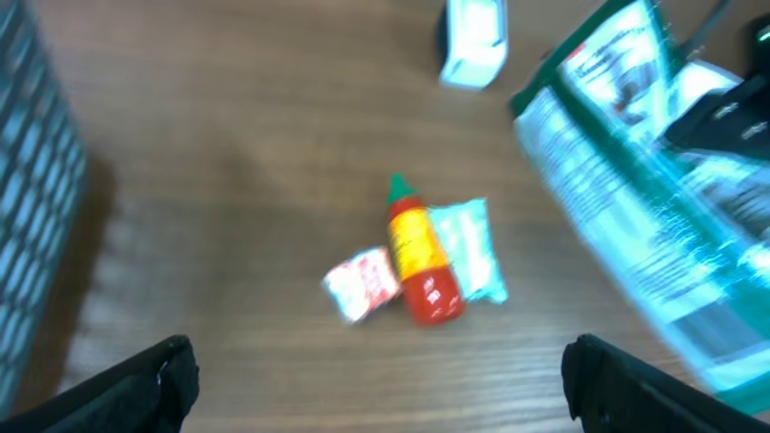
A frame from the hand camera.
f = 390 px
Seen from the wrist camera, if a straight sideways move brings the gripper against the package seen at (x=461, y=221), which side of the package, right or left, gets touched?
left
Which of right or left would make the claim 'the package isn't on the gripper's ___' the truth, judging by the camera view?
left
